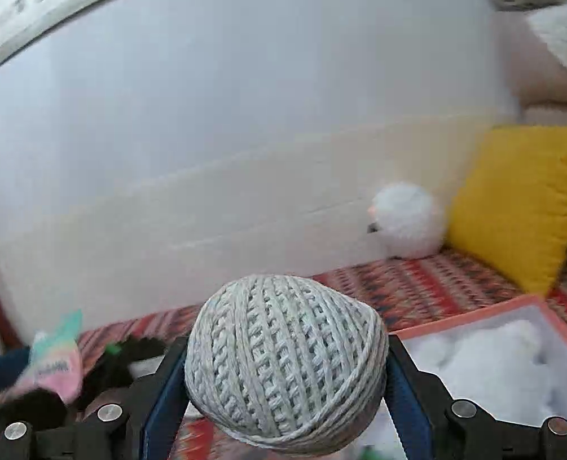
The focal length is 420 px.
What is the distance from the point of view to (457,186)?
84.4 centimetres

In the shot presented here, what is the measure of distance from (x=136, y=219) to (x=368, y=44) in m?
0.716

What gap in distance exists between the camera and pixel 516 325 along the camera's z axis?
0.340m

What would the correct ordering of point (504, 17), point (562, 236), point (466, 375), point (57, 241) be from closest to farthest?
point (466, 375) → point (562, 236) → point (504, 17) → point (57, 241)

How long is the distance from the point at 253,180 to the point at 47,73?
654 mm

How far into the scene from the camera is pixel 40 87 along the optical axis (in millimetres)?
735

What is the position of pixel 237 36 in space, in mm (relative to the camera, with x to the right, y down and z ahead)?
(-107, -456, 737)

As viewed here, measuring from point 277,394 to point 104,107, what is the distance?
0.893 metres

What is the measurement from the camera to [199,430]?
444mm

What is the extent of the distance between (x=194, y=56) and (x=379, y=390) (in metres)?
0.839

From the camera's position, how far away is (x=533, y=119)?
0.731m

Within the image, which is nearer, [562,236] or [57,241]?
[562,236]

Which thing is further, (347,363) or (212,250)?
(212,250)

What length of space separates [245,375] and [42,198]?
1.001 metres

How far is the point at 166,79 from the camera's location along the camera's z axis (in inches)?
29.78

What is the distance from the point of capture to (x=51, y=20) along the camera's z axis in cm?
68.5

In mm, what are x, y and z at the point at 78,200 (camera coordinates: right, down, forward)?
(-543, -85, 822)

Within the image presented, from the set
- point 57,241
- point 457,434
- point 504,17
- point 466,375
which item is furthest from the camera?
point 57,241

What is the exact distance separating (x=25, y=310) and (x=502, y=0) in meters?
1.666

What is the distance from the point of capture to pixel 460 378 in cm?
32.3

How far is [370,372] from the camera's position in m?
0.076

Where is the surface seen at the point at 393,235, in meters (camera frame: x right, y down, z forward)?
(0.253, 0.010, 0.785)

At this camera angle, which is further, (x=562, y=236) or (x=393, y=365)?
(x=562, y=236)
